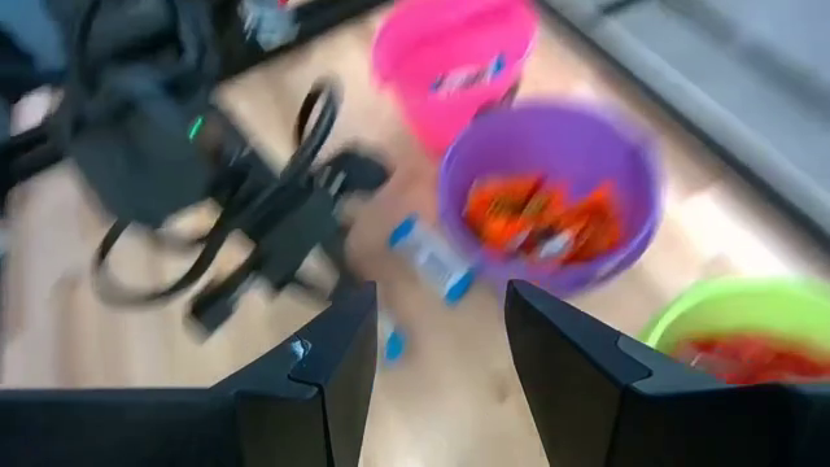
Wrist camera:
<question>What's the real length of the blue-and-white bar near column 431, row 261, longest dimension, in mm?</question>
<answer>94 millimeters.</answer>
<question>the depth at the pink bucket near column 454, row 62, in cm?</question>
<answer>46.5 centimeters.</answer>
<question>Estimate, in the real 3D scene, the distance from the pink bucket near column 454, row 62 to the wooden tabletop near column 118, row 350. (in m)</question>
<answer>My estimate is 0.458 meters.</answer>
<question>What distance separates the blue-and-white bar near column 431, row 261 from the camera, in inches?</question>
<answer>It's about 15.4 inches away.</answer>
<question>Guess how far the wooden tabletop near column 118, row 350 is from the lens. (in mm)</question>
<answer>That's 416 millimeters.</answer>
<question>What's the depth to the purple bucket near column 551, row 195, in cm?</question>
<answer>Looks like 36.9 centimeters.</answer>
